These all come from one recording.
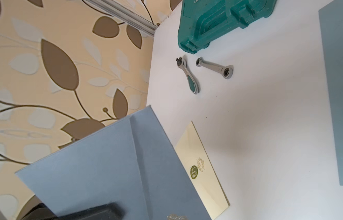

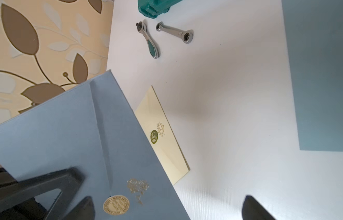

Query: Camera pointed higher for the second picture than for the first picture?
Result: no
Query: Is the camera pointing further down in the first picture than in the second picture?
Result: no
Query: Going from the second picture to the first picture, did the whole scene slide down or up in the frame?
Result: down
